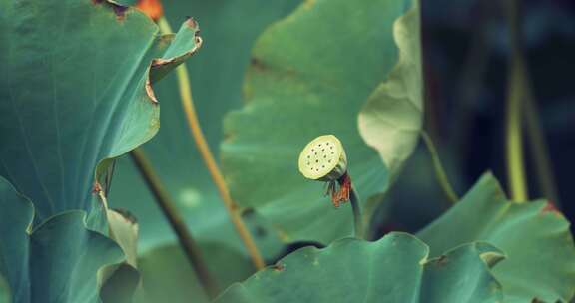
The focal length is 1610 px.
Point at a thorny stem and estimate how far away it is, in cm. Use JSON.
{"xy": [210, 158], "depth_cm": 192.9}
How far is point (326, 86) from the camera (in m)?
1.901
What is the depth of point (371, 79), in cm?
186.2
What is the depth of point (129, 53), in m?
1.554
